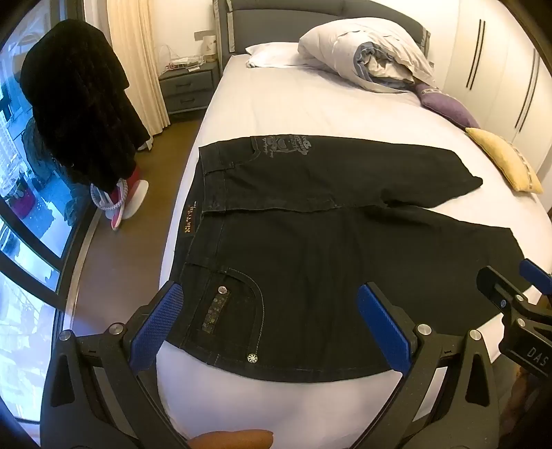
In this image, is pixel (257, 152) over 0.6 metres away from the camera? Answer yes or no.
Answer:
No
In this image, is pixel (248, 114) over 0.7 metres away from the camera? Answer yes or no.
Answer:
No
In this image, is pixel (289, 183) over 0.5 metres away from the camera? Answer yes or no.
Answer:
No
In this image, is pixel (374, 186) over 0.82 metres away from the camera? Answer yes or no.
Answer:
No
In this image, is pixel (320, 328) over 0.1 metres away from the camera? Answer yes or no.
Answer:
Yes
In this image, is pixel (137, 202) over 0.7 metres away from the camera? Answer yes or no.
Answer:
Yes
